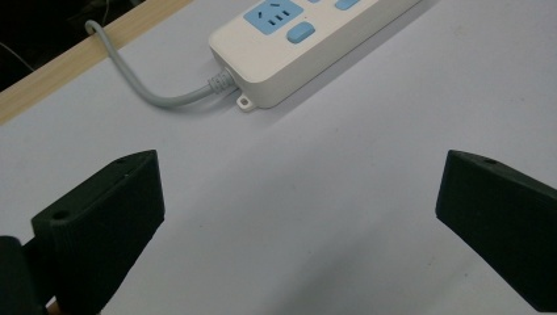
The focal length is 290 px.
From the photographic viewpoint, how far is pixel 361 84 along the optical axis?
7.72 inches

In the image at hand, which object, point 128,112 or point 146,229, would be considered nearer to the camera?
point 146,229

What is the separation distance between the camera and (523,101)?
167 millimetres

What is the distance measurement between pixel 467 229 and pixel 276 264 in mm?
96

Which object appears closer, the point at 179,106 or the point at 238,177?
the point at 238,177

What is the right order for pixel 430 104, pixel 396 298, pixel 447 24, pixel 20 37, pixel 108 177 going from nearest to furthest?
1. pixel 108 177
2. pixel 396 298
3. pixel 430 104
4. pixel 447 24
5. pixel 20 37

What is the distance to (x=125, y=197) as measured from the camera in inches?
2.87

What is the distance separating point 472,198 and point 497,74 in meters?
0.144

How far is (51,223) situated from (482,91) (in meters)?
0.216

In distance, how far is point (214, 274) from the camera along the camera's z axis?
156 millimetres

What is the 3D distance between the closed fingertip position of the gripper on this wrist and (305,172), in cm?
6.3

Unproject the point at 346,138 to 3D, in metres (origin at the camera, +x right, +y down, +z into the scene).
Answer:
(0.042, -0.012, 0.179)

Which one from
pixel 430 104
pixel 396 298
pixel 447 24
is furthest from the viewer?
pixel 447 24

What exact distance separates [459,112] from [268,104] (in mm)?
119

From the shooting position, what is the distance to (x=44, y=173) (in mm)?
218

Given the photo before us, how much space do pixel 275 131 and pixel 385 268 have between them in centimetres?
10.5

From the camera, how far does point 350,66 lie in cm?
20.6

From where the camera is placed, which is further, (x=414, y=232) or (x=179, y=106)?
(x=179, y=106)

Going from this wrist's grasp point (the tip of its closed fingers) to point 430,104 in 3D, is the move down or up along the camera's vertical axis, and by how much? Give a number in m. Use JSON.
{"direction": "up", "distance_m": 0.036}

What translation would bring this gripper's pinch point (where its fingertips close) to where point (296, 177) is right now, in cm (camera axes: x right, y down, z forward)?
(0.1, 1.0, 6.2)

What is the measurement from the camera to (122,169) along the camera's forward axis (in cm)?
7.7

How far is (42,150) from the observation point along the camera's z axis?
0.230m

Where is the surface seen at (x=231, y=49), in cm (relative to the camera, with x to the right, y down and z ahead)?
(-3.2, -7.5, 19.7)

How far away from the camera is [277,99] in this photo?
0.197 meters

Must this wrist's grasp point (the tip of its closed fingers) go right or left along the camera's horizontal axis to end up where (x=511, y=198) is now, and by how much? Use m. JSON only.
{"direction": "right", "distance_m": 0.048}

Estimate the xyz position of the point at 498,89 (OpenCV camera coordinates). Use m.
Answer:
(0.135, -0.042, 0.173)

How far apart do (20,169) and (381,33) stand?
0.301 metres
